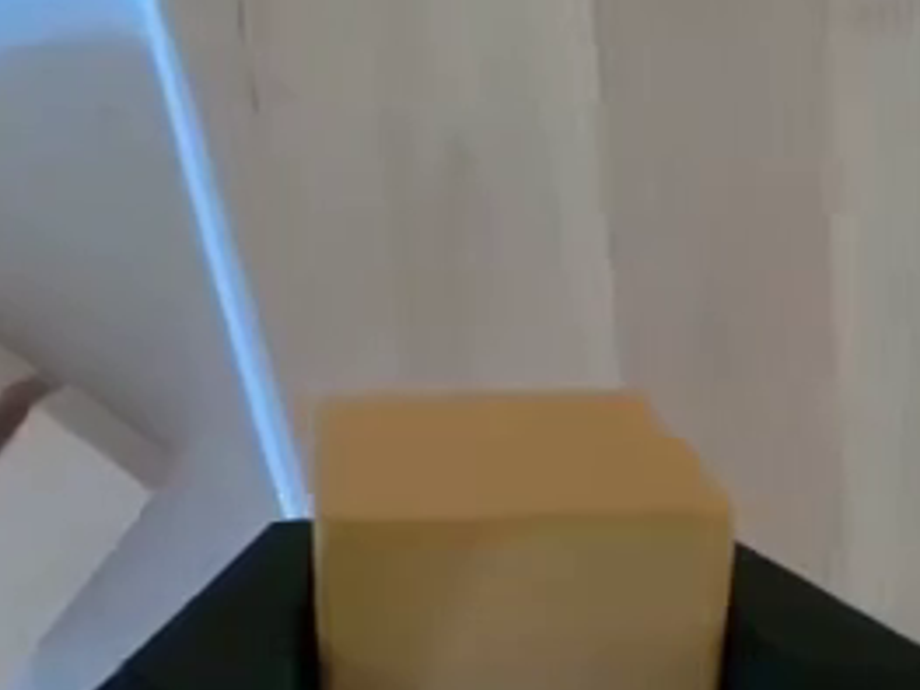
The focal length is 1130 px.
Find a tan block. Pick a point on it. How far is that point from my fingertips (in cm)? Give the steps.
Where the fingertips would meet: pixel (481, 584), depth ≈ 10.9 cm
Tan block: pixel (508, 667), depth ≈ 7.8 cm
Forward = object depth − fingertip depth = 7.8 − 10.9 = -3.1 cm
Right of the fingertips ≈ -0.1 cm
Down from the fingertips ≈ 0.1 cm
Total distance = √(forward² + right² + down²) = √((-3.1)² + (-0.1)² + 0.1²) = 3.1 cm
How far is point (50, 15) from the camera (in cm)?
23.0
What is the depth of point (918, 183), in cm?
24.6
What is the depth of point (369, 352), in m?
0.25
